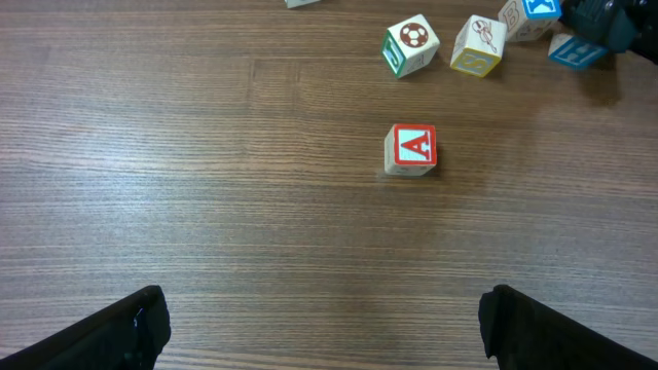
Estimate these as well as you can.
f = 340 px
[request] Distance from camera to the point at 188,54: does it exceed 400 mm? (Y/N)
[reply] N
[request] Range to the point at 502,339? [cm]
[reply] 9 cm
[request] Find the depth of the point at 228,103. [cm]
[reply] 26 cm
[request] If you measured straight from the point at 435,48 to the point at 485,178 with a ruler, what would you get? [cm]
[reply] 11 cm
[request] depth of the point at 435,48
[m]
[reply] 0.25 m
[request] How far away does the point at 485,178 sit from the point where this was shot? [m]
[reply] 0.26 m
